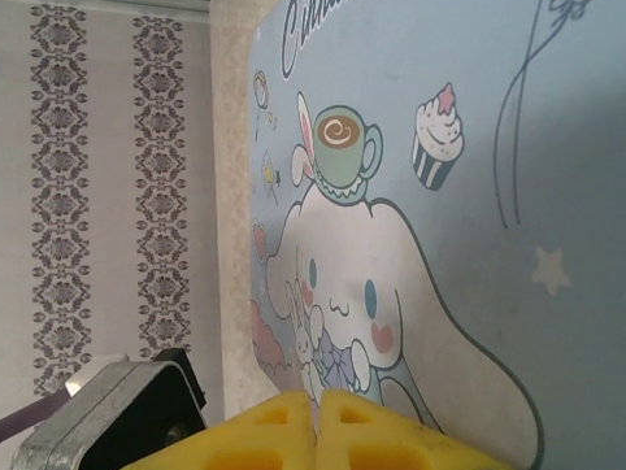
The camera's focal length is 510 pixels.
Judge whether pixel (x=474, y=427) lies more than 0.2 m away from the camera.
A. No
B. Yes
A. No
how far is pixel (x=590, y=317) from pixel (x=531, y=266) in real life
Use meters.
0.01 m.
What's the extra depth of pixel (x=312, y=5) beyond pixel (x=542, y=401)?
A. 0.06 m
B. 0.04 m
A. 0.06 m
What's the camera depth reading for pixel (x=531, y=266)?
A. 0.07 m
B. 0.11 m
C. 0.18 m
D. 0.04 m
A. 0.07 m
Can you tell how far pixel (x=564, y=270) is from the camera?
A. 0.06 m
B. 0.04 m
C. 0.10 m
A. 0.06 m
